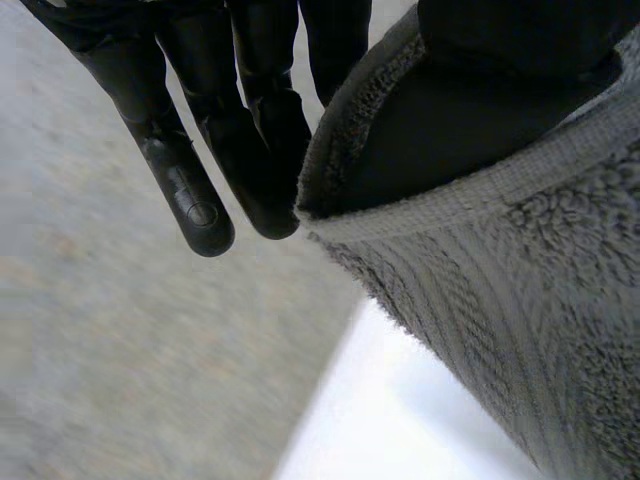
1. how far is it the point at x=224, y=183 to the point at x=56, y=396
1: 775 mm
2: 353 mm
2
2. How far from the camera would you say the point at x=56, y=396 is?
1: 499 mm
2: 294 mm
1
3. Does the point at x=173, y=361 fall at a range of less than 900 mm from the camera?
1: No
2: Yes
2
